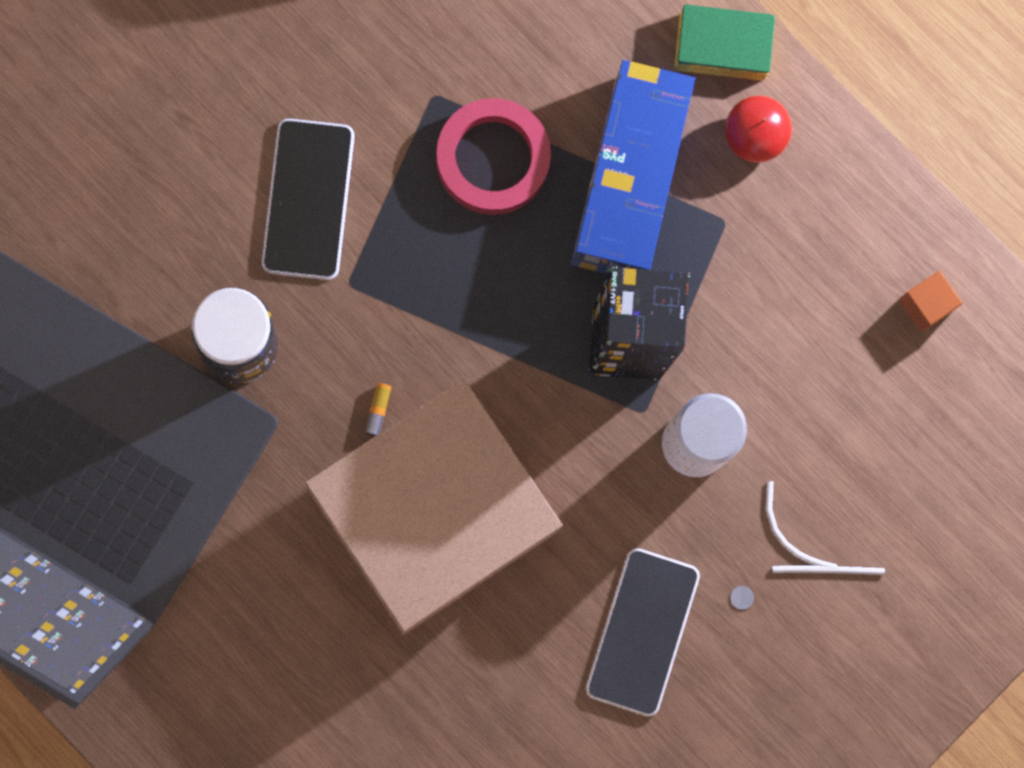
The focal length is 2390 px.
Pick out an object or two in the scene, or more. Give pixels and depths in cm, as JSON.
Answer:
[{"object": "box", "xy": [639, 323], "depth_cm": 213.8}, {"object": "sponge", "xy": [724, 42], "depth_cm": 235.3}]

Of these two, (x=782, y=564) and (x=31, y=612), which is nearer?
(x=31, y=612)

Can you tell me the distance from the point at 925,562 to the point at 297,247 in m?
0.683

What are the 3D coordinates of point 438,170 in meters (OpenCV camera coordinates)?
(-0.072, -0.209, 2.345)

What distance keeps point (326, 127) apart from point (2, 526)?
49.7 cm

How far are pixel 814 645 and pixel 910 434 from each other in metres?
0.228

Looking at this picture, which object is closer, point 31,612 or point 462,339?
point 31,612

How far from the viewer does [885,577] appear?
2.318m

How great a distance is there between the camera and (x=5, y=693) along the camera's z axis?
10.203 ft

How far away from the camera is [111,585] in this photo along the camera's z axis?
2268 mm

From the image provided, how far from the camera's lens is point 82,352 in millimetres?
2298

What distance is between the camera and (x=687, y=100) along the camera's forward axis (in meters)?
2.308

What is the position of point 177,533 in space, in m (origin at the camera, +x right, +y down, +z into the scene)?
(-0.319, 0.142, 2.278)

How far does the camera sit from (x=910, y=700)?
2.303 meters

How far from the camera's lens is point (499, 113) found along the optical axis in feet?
7.676

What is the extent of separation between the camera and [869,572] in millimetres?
2313

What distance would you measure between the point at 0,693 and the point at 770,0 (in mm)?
1395
